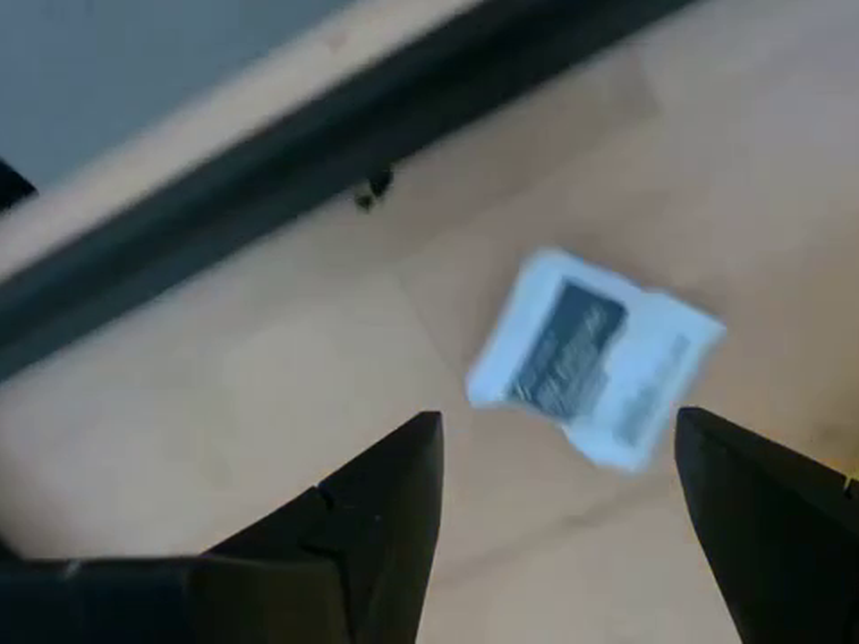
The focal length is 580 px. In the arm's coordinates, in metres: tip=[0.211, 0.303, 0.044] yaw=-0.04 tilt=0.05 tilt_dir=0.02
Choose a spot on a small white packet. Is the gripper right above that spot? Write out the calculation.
Small white packet: at (591, 358)
Where the gripper would land: (534, 348)
Error right in the picture ≈ 0.015 m
Error up in the picture ≈ -0.003 m
Picture right, in the arm's axes = (cos(yaw), sin(yaw)) = (cos(-0.04), sin(-0.04)) = (0.999, -0.040)
Picture up, in the arm's axes = (-sin(yaw), cos(yaw)) = (0.040, 0.999)
Move = error right × picture right + error up × picture up = 0.015 × (0.999, -0.040) + (-0.003) × (0.040, 0.999) = (0.015, -0.004) m
New position = tip + move = (0.211, 0.303) + (0.015, -0.004) = (0.226, 0.299) m
Length of the move = √(0.015² + (-0.004)²) = 0.016 m
Lined up (within 0.02 m)? 0.016 < 0.02, so yes
